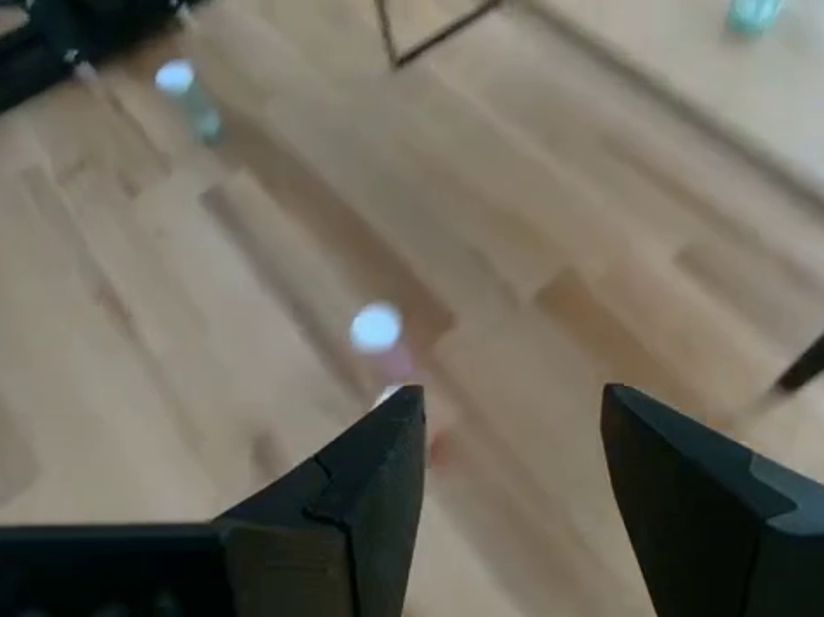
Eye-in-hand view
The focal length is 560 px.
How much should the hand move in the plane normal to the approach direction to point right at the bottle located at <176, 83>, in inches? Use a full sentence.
The sideways and vertical offset from the gripper's axis to the bottle located at <176, 83> is 9 inches left and 3 inches up.
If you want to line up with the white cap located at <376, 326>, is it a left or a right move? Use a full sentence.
Aligning the TCP with the white cap located at <376, 326> requires a shift to the left.
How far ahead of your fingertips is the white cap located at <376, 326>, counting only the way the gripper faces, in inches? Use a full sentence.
The white cap located at <376, 326> lies ahead of the gripper tips, along the gripper axis, by 8 inches.
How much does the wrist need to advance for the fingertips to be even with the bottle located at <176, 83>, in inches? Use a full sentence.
The along-axis distance from the fingertips to the bottle located at <176, 83> works out to 14 inches.
